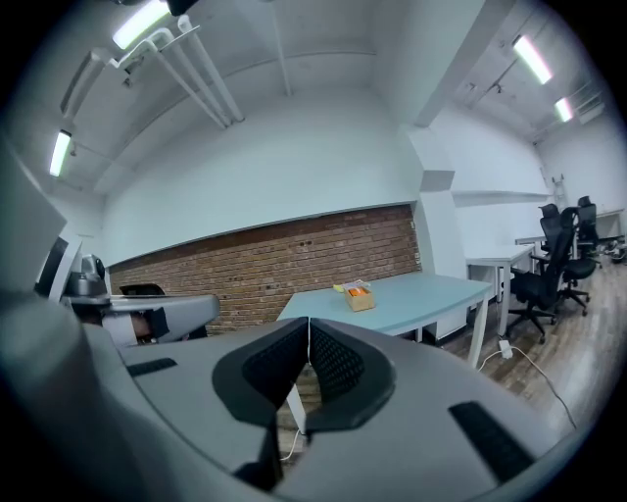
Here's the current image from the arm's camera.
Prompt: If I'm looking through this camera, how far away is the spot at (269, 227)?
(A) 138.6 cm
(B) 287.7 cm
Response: A

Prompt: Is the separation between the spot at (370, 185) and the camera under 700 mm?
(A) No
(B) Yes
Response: A

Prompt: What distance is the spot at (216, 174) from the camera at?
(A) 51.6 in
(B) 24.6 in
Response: A

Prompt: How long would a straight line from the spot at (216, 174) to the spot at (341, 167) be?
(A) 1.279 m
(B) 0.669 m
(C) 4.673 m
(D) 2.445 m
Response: A

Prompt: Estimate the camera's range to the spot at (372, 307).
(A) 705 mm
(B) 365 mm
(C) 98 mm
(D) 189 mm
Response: A

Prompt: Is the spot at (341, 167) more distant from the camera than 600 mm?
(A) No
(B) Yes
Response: B

